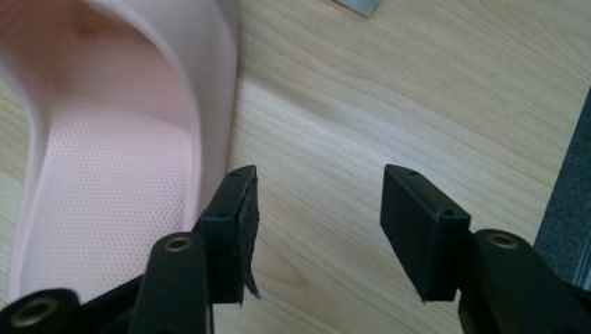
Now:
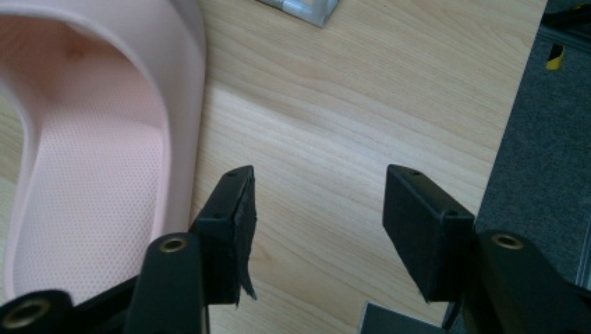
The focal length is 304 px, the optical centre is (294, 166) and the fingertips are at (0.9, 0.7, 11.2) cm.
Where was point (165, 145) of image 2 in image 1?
[194, 148]
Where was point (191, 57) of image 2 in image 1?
[225, 47]
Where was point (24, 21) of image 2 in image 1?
out of view
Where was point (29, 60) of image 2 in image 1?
[35, 40]
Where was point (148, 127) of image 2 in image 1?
[174, 125]
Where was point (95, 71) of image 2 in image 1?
[111, 55]
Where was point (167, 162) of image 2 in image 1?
[198, 166]
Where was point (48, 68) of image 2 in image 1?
[56, 49]
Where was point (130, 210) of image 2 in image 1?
[156, 214]
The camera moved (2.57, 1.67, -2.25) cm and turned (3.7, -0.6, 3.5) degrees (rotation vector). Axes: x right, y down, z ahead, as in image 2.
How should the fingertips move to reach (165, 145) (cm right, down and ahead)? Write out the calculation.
Match in image 1: (194, 148)
Lens distortion: small
Without the rotation = (194, 148) rotated by (-3.7, 0.6, -3.5) degrees = (197, 174)
Shift in x = 197 - 165 = 32 px
Pixels from centre = 197 - 294 = -97 px
Depth = (focal length × move right - pixels from centre × move ahead) / shift = (304 × 2.57 - (-97) × (-2.25)) / 32 = (781.28 - 218.25) / 32 = 563.03 / 32 = 17.6 cm
Right of the camera = (x - centre x) × depth / focal length = (165 - 294) × 17.6 / 304 = -7.5 cm
Down from the camera = (y - centre y) × depth / focal length = (145 - 166) × 17.6 / 304 = -1.2 cm
Offset = (right, down, depth) - fingertips = (-7.5, -1.2, 17.6) - (0.9, 0.7, 11.2) = (-8.4, -1.9, 6.4) cm
If I closed now, would that point be between the fingertips? no
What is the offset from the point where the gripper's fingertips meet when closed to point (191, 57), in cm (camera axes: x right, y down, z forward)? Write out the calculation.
Match in image 1: (225, 47)
Lens distortion: small
Without the rotation = (225, 47) rotated by (-3.7, 0.6, -3.5) degrees = (223, 74)
Shift in x = 223 - 191 = 32 px
Pixels from centre = 223 - 294 = -71 px
Depth = (focal length × move right - pixels from centre × move ahead) / shift = (304 × 2.57 - (-71) × (-2.25)) / 32 = (781.28 - 159.75) / 32 = 621.53 / 32 = 19.4 cm
Right of the camera = (x - centre x) × depth / focal length = (191 - 294) × 19.4 / 304 = -6.6 cm
Down from the camera = (y - centre y) × depth / focal length = (57 - 166) × 19.4 / 304 = -7.0 cm
Offset = (right, down, depth) - fingertips = (-6.6, -7.0, 19.4) - (0.9, 0.7, 11.2) = (-7.5, -7.7, 8.2) cm
If I closed now, would that point be between the fingertips? no
